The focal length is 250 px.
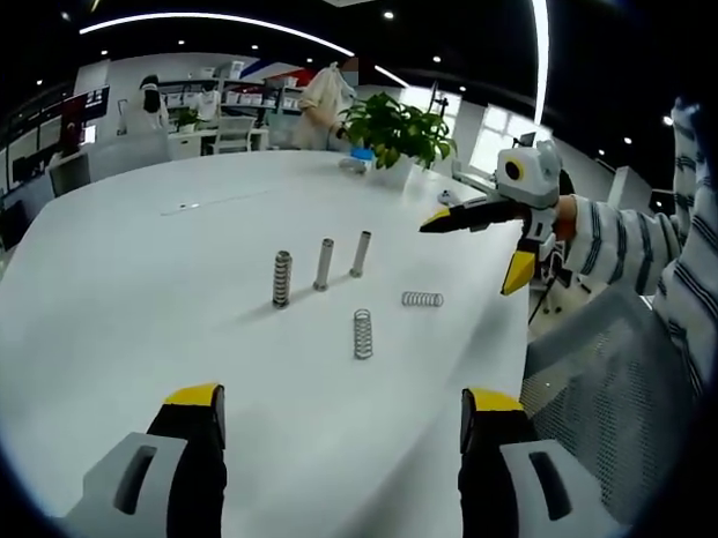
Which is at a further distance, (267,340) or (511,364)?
(511,364)

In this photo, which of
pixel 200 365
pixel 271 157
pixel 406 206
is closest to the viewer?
pixel 200 365

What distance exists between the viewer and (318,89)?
1182 millimetres

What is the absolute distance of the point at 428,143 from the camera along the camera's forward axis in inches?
28.11

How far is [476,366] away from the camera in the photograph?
0.218 meters

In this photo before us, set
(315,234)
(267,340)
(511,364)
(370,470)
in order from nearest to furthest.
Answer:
(370,470)
(267,340)
(511,364)
(315,234)

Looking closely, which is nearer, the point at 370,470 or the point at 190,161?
the point at 370,470

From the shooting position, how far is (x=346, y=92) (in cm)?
128.3

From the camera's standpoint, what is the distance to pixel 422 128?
0.668m

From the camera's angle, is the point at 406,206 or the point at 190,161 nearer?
the point at 406,206

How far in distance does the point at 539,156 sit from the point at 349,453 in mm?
331

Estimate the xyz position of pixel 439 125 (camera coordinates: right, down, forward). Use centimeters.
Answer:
(26.5, -46.7, 66.4)

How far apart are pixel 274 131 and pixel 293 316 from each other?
2630 millimetres

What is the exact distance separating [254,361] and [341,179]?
68.6 centimetres

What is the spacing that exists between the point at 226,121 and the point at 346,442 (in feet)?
10.694

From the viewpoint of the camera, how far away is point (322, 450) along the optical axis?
0.126 meters

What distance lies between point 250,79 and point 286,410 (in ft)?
20.474

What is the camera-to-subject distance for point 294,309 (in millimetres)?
232

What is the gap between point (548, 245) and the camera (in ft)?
0.654

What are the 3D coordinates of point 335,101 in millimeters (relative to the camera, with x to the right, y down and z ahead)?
(-131, -1041, 1247)

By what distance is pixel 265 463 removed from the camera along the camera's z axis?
0.354 feet

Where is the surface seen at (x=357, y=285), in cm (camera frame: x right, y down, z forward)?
(-0.1, 2.0, 29.0)

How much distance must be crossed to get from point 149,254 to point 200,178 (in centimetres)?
41.2
